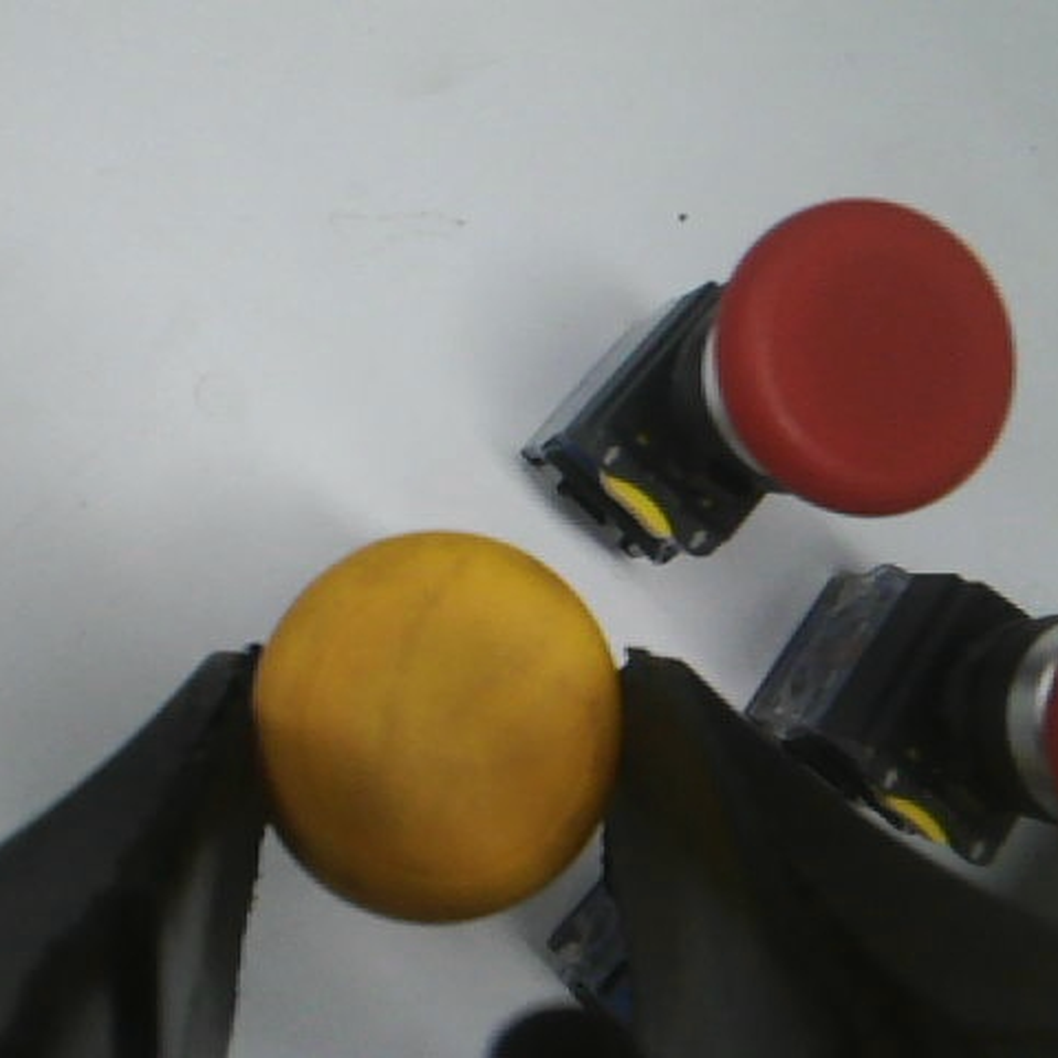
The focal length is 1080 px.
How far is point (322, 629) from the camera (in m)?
0.117
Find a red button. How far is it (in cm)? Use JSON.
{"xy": [862, 320], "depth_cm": 12.9}
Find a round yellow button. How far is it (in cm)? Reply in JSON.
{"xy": [435, 693], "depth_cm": 11.3}
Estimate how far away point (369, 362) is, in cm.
19.2
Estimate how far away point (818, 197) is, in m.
0.216
